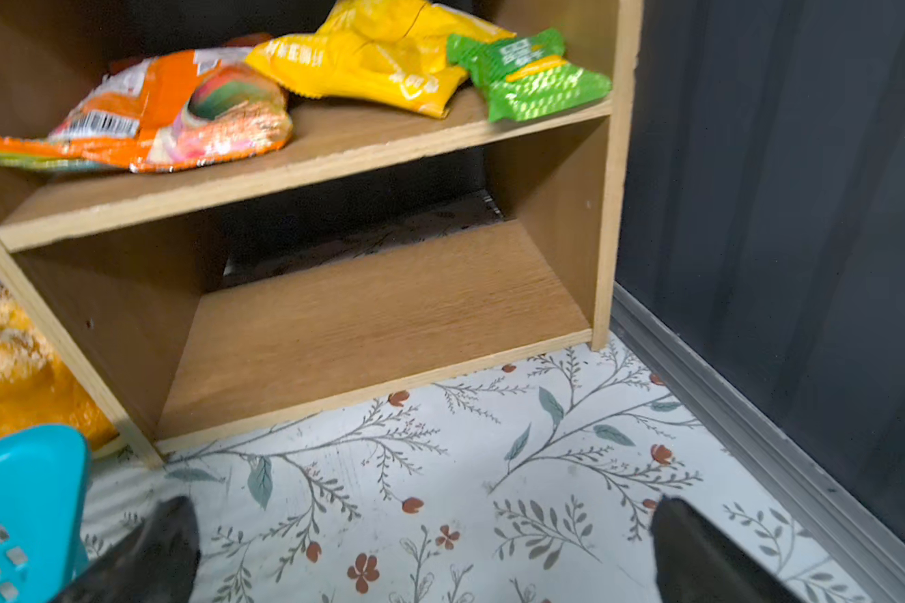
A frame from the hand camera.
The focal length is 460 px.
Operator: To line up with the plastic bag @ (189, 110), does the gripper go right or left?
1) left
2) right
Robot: 1
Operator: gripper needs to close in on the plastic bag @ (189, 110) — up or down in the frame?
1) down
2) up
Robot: 2
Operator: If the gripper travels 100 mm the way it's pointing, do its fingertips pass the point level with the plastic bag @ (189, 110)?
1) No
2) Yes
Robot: 1
